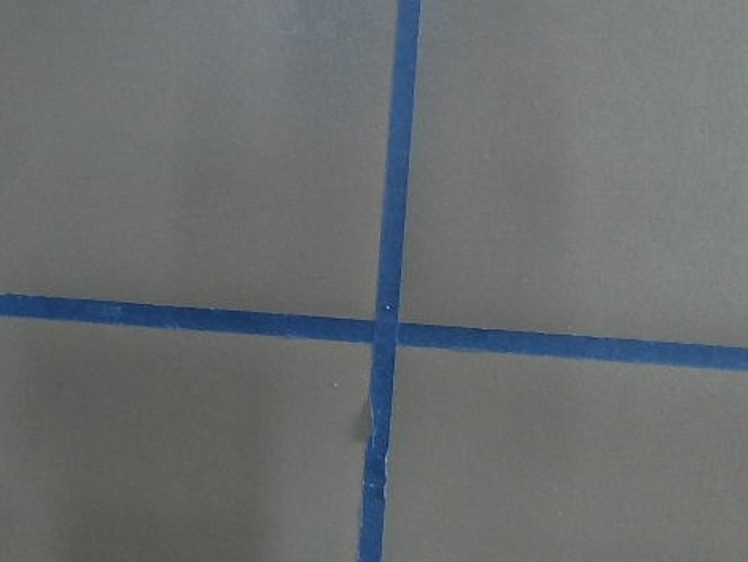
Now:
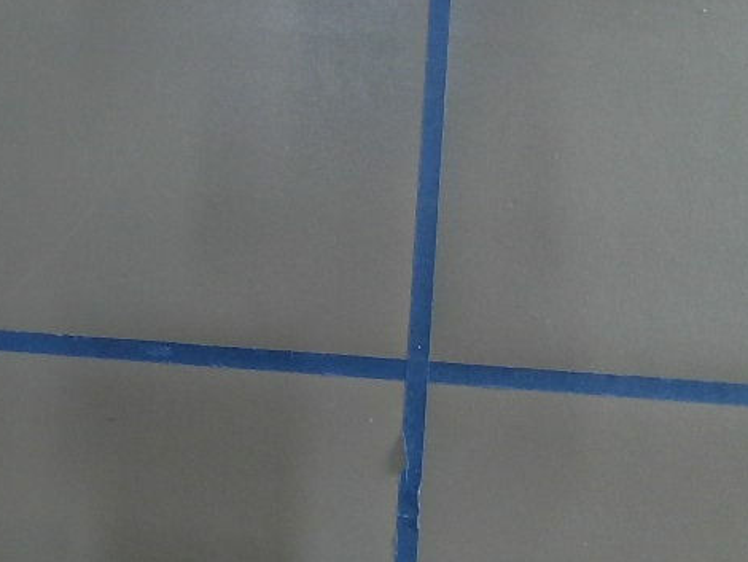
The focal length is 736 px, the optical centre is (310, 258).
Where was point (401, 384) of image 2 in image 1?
[368, 346]
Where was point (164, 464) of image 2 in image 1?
[116, 431]
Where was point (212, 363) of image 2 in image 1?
[166, 325]
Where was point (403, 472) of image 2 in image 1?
[370, 438]
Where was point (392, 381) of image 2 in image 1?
[358, 343]
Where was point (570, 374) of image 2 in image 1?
[547, 336]
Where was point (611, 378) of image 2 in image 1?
[591, 340]
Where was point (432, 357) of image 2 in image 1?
[401, 318]
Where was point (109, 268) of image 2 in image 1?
[54, 222]
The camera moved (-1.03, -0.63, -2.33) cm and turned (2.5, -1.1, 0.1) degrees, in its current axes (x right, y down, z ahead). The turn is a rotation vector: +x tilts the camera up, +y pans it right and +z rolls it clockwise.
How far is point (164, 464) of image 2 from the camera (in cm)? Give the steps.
In image 1: (116, 431)
Lens distortion: small
Corrected for the turn = (116, 431) rotated by (-2.5, 1.1, -0.1) degrees = (129, 465)
Shift in x = 129 - 164 = -35 px
Pixels from centre = 129 - 310 = -181 px
Depth = (focal length * move right - pixels from centre * move ahead) / shift = (736 * (-1.03) - (-181) * (-2.33)) / (-35) = (-758.08 - 421.73) / (-35) = -1179.81 / (-35) = 33.7 cm
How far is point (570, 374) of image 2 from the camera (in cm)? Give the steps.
In image 1: (547, 336)
Lens distortion: small
Corrected for the turn = (547, 336) rotated by (-2.5, 1.1, -0.1) degrees = (564, 369)
Shift in x = 564 - 570 = -6 px, too small to triangulate
Depth by eye ≈ 33.8 cm
